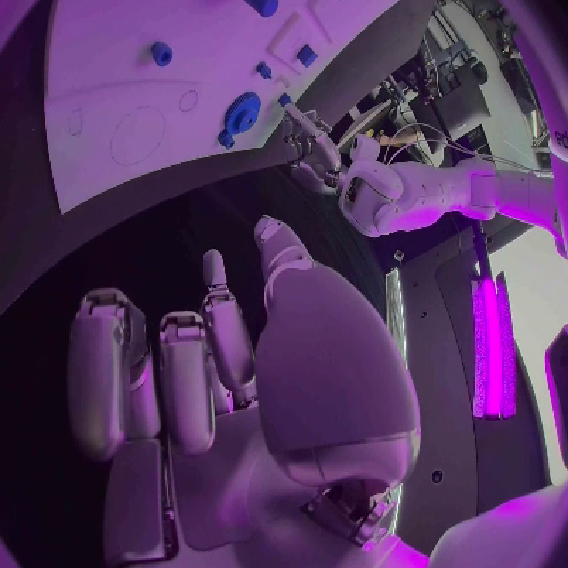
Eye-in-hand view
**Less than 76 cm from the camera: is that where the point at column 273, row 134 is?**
Yep.

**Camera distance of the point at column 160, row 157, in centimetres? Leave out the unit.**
18.5

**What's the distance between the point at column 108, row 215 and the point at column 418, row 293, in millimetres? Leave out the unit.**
2614

